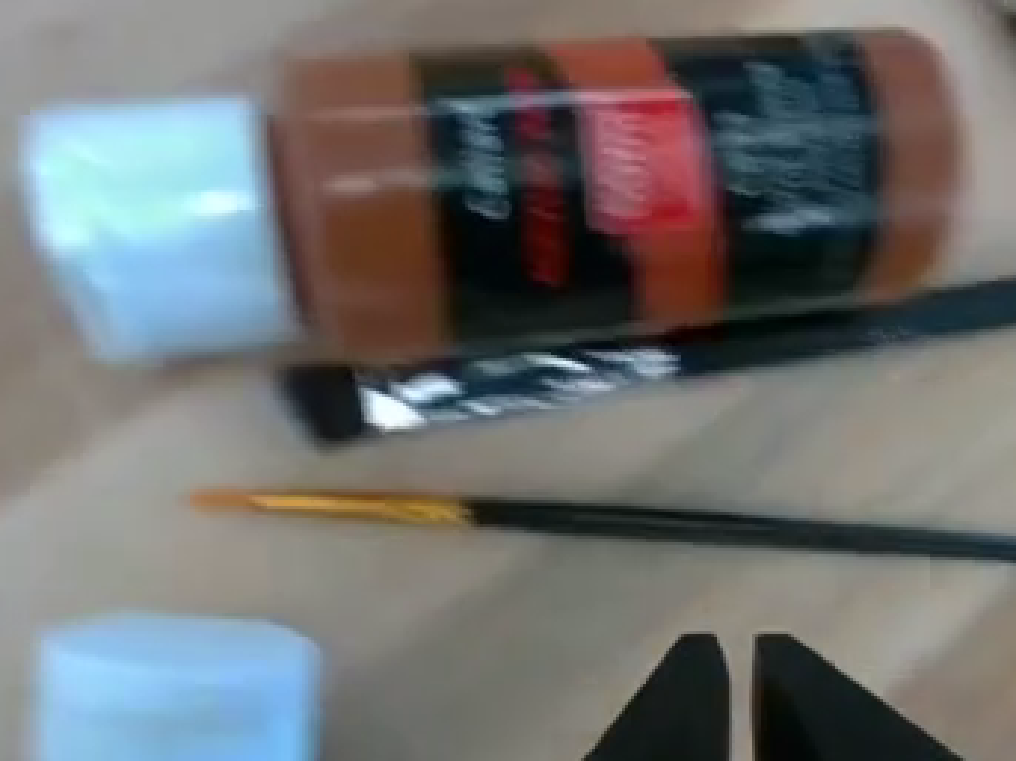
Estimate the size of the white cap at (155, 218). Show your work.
Real size ≈ 2.5 cm
Endpoints: (139, 104), (175, 356)
Size in the image = sqrt((175 - 139)^2 + (356 - 104)^2) = 255 px
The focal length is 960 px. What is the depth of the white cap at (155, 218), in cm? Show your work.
Depth = focal length * real size / size in the image = 960 * 2.5 / 255 = 9.4 cm
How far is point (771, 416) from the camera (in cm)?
14.2
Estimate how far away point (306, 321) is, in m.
0.10
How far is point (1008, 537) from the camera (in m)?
0.15
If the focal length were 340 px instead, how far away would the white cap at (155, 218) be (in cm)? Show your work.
Depth = focal length * real size / size in the image = 340 * 2.5 / 255 = 3.3 cm
